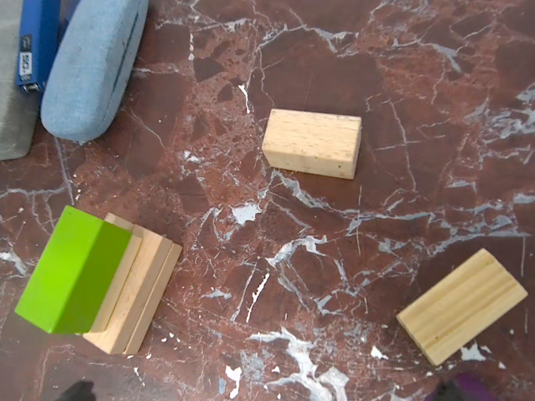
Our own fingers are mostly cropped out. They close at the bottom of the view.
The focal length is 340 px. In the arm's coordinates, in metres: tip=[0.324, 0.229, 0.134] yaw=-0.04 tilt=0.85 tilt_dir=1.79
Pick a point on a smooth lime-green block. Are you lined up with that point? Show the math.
Smooth lime-green block: pixel (66, 290)
Spot straight below the gripper: (312, 364)
Error right in the picture ≈ -0.120 m
Error up in the picture ≈ 0.036 m
Picture right, in the arm's axes = (cos(yaw), sin(yaw)) = (cos(-0.04), sin(-0.04)) = (0.999, -0.040)
Picture up, in the arm's axes = (-sin(yaw), cos(yaw)) = (0.040, 0.999)
Move = error right × picture right + error up × picture up = -0.120 × (0.999, -0.040) + 0.036 × (0.040, 0.999) = (-0.118, 0.041) m
New position = tip + move = (0.324, 0.229) + (-0.118, 0.041) = (0.206, 0.270) m
Distance to move = √((-0.118)² + 0.041²) = 0.125 m
Lined up (within 0.02 m)? 0.125 ≥ 0.02, so no
